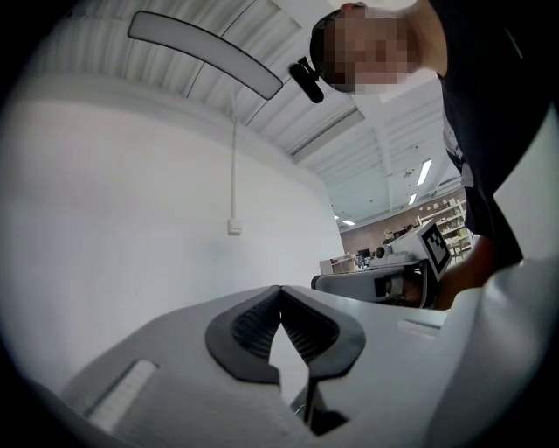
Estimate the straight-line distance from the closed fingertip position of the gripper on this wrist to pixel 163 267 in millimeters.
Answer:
702

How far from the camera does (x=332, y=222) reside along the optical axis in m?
2.143

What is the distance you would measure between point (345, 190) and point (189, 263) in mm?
3352

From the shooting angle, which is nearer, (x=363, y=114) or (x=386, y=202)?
(x=363, y=114)

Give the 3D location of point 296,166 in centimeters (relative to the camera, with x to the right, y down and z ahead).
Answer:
(26.9, -84.5, 188.6)

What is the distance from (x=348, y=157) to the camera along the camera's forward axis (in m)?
2.020

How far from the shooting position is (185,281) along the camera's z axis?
21.63 inches

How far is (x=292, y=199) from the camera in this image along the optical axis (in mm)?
1469

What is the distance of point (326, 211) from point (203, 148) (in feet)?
6.213

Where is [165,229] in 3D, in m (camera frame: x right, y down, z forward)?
(-0.583, 0.036, 0.556)

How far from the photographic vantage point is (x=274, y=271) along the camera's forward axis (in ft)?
3.149

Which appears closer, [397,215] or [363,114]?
[363,114]

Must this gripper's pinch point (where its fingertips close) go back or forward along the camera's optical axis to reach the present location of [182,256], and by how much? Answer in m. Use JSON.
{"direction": "forward", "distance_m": 0.471}

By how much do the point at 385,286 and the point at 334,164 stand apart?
2.508 m

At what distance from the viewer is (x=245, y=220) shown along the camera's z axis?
0.939 meters

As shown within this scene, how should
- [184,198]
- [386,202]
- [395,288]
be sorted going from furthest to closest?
1. [386,202]
2. [184,198]
3. [395,288]

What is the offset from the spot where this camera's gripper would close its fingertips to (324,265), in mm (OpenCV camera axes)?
(496, 418, 1256)

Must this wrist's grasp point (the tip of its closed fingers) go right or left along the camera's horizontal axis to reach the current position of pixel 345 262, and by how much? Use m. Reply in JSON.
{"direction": "right", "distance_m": 0.890}

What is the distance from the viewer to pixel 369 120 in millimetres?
1179

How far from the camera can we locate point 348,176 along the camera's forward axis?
250.7cm

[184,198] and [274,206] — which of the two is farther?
[274,206]

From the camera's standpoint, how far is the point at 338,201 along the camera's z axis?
3511 mm

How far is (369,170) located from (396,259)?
3.044 m

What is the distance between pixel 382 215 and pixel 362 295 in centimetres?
617.0

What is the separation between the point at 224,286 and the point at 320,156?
217.3 centimetres

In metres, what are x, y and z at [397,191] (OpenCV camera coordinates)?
(3.478, -0.921, 3.016)

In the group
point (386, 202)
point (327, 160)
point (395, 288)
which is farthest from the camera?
point (386, 202)
